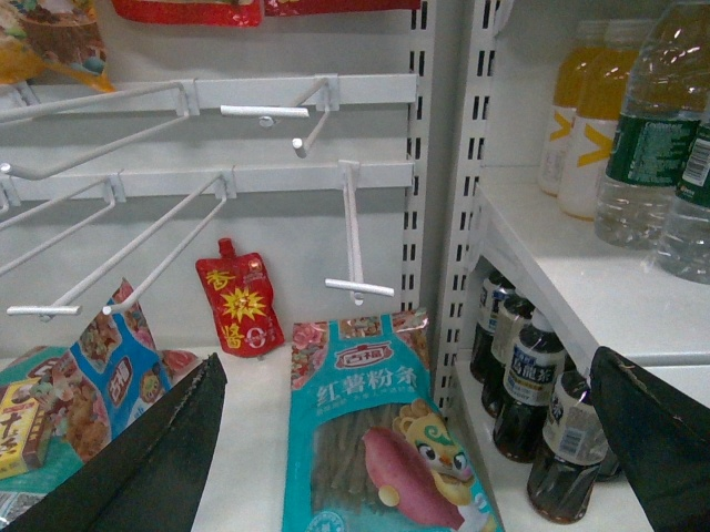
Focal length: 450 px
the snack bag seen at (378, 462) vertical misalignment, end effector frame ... down: 30.4 cm
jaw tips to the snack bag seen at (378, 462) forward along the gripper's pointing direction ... 20.5 cm
